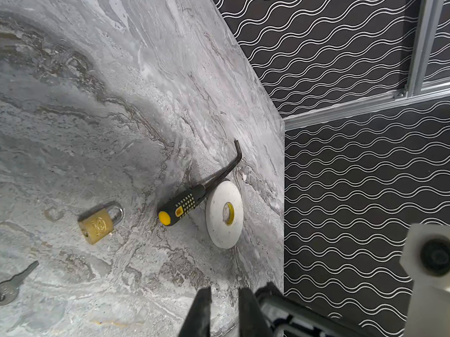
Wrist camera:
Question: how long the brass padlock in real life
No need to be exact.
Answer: My estimate is 46 mm.

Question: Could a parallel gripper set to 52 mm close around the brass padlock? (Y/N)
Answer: Y

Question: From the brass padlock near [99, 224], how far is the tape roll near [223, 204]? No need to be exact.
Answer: About 228 mm, straight-line.

